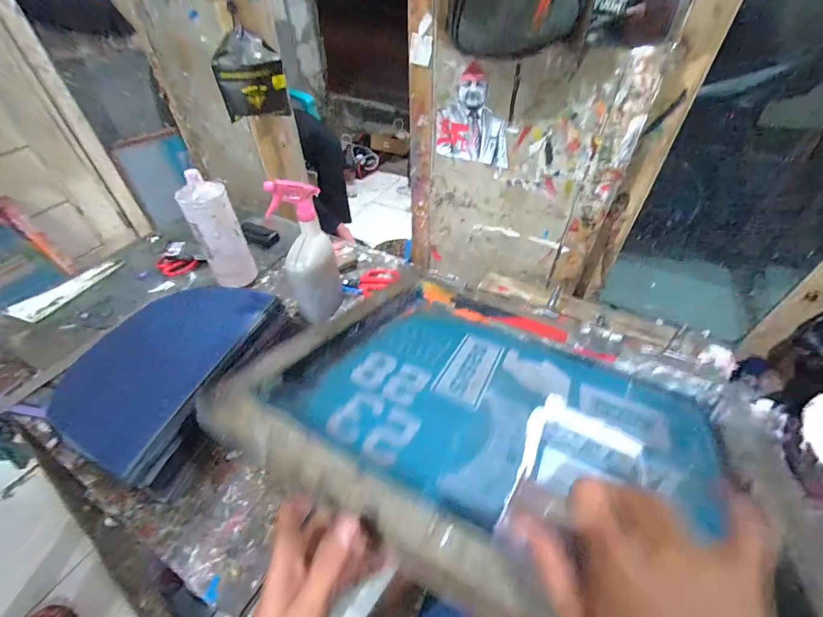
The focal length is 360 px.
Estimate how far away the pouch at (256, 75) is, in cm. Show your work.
Edge pixels: (240, 27), (256, 116)
True size ≈ 20.6 cm
Size in the image = sqrt((256 - 240)^2 + (116 - 27)^2) = 90 px
Distance = focal length * true size / size in the image = 360 * 20.6 / 90 = 82.4 cm
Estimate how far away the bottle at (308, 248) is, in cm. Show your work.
Edge pixels: (285, 180), (322, 321)
True size ≈ 26.1 cm
Size in the image = sqrt((322 - 285)^2 + (321 - 180)^2) = 146 px
Distance = focal length * true size / size in the image = 360 * 26.1 / 146 = 64.4 cm
